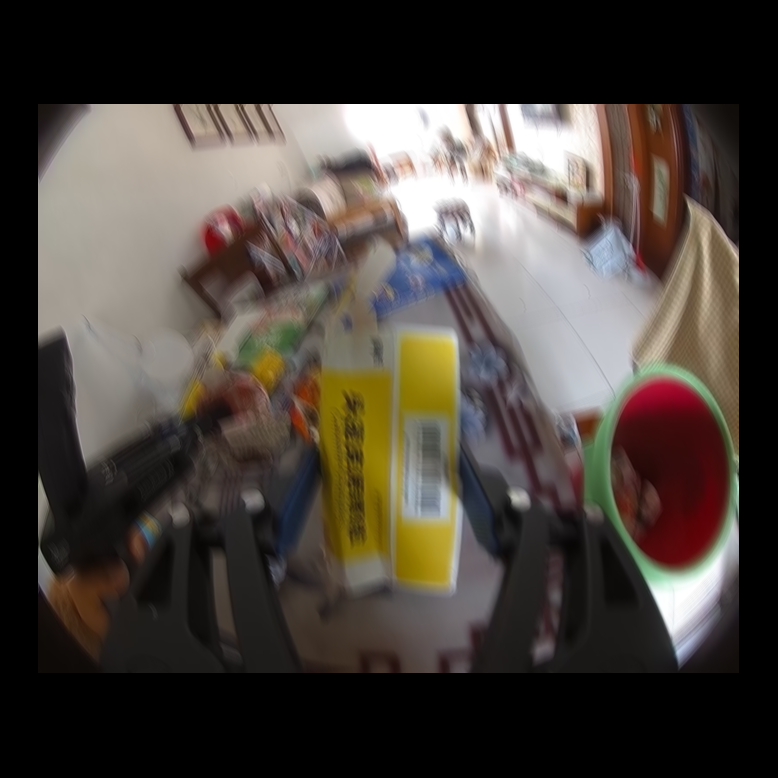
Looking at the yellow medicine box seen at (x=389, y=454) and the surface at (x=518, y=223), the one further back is the surface at (x=518, y=223).
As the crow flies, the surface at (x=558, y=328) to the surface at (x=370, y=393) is 1.484 m.
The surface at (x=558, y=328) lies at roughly 1.226 m from the camera.
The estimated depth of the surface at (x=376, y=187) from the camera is 2.611 m.
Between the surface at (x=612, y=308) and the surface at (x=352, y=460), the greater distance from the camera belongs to the surface at (x=612, y=308).
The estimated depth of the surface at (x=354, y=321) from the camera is 0.114 m.
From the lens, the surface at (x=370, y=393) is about 0.109 m away.
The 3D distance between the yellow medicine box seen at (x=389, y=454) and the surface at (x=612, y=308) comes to 1.795 m.
